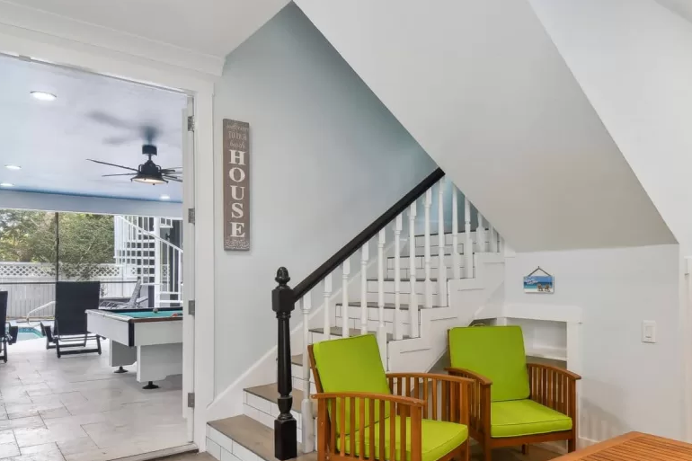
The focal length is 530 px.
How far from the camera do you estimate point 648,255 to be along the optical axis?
3118 millimetres

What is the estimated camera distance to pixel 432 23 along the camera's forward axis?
9.29ft

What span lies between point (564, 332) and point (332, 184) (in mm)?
2281

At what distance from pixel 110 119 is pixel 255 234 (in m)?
2.74

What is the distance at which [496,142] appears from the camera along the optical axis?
3226 mm

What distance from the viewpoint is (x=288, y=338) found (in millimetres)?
3090

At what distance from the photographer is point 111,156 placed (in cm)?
766

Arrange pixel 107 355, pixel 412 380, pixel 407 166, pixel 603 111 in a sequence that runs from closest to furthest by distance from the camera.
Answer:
pixel 603 111 < pixel 412 380 < pixel 407 166 < pixel 107 355

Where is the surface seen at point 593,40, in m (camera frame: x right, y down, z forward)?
(1.26, -0.96, 2.63)

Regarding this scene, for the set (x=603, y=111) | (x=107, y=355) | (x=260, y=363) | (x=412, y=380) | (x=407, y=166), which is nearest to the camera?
(x=603, y=111)

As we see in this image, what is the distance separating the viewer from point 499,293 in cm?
407

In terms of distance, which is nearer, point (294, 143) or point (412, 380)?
point (412, 380)

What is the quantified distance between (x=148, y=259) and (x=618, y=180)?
1098cm

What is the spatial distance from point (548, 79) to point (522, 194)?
986 mm

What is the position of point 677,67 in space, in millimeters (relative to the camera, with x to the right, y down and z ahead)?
(2015, -992, 3057)

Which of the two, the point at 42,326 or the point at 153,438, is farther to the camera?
the point at 42,326

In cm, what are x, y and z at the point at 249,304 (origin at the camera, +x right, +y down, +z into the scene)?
(-69, 57, 413)

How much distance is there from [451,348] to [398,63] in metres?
1.81

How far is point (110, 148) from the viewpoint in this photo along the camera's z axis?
7.26m

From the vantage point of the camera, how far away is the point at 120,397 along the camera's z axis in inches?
219

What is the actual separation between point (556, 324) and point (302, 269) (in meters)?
2.10

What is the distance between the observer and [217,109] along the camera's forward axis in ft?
13.5

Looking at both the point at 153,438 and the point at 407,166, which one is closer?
the point at 153,438
